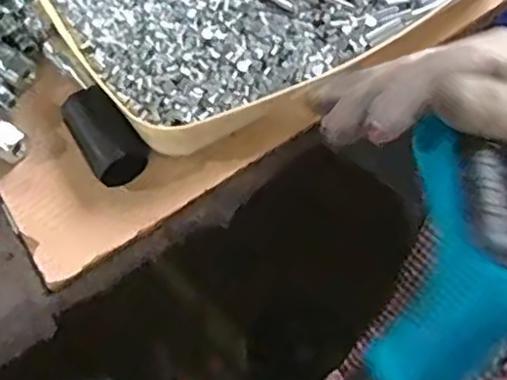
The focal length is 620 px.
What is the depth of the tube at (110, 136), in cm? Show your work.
Opposite edges: (70, 95), (134, 179)
True size: about 7.0 cm
Size in the image = sqrt((134 - 70)^2 + (179 - 95)^2) = 106 px
Distance = focal length * true size / size in the image = 620 * 7.0 / 106 = 40.9 cm
